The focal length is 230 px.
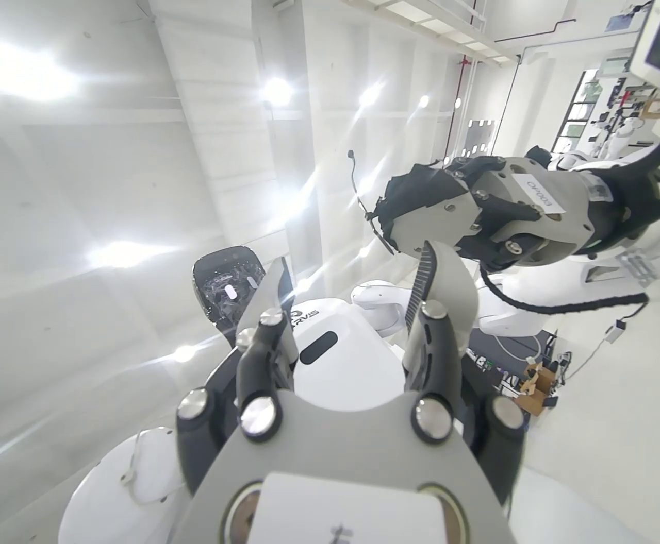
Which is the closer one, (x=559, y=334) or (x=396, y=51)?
(x=559, y=334)

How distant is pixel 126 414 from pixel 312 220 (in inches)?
197.88

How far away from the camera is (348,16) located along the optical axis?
14.762ft

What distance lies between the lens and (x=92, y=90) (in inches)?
132.15

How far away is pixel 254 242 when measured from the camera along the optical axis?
5.376 m

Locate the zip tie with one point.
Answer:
[356, 190]

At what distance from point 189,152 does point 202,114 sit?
2.310 feet

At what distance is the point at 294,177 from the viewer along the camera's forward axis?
5296 mm

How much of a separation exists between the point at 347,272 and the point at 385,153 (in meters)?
3.274

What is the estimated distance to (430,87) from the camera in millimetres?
6272

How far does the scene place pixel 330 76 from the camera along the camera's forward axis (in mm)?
4729

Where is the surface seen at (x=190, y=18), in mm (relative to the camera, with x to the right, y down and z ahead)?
(-2426, -3575, 3479)

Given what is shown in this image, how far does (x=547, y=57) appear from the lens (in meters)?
5.056

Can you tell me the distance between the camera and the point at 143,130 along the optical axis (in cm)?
374.0

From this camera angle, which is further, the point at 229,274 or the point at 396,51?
the point at 396,51

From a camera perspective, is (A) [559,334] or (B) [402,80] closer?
(A) [559,334]

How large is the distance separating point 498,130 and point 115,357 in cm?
974.6

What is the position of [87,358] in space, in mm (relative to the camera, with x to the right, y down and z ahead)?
(-4160, 1648, 3637)
